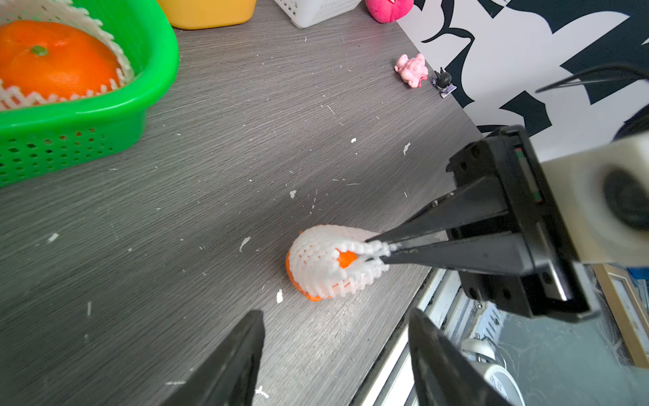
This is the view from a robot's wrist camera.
gap between jaw tips and the green basket at pixel [75, 130]?
(A) 11.0 cm (B) 16.8 cm (C) 39.4 cm (D) 25.8 cm

(B)

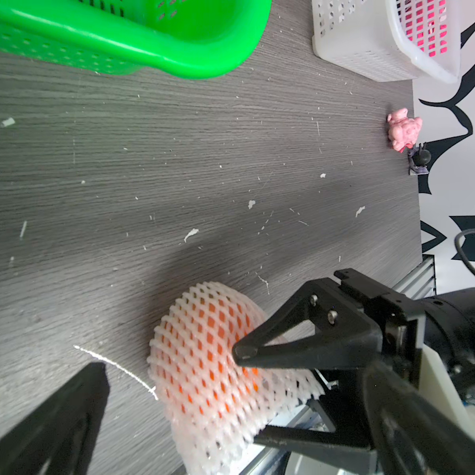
gap between jaw tips and the green basket at pixel [99, 40]?
(A) 11.9 cm (B) 24.8 cm (C) 51.5 cm

(A)

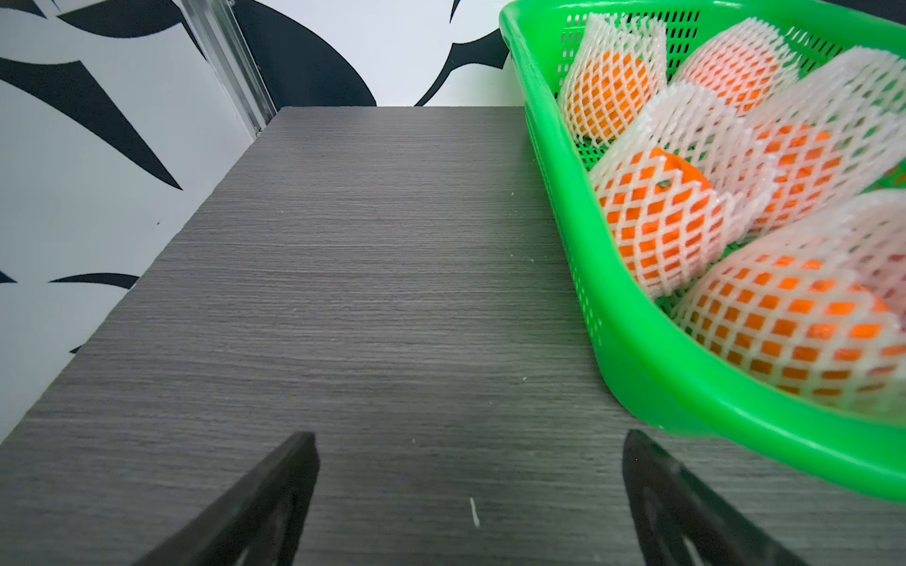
gap between jaw tips and the green basket at pixel [675, 384]?
(A) 6.3 cm (B) 9.1 cm

(A)

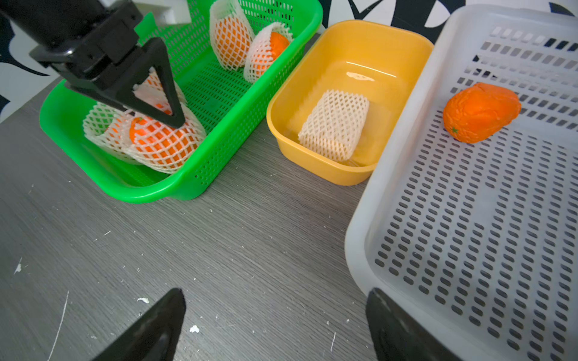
gap between jaw tips and the orange at pixel [484, 107]?
(A) 30.8 cm (B) 20.9 cm

(A)

